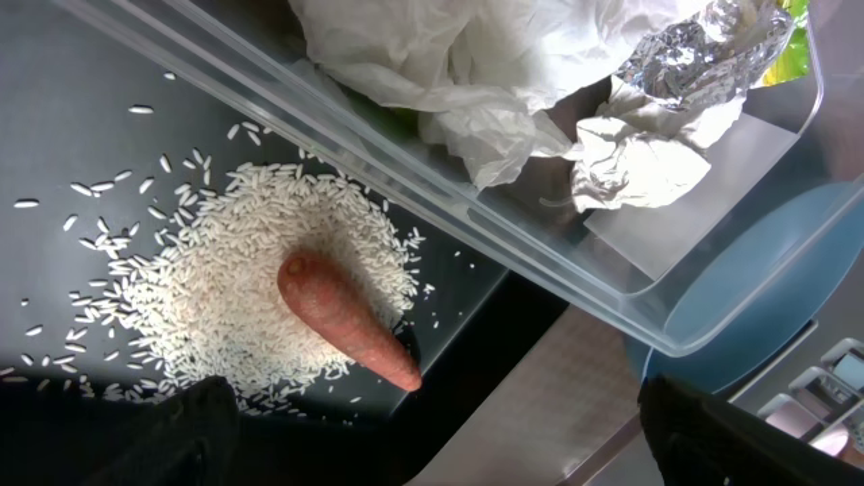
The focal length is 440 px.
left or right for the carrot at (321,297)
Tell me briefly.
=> The answer is left.
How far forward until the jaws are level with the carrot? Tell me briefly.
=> About 0.082m along the axis.
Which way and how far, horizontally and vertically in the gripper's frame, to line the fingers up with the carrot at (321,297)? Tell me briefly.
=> You'd move 0.046m to the left and 0.028m down.
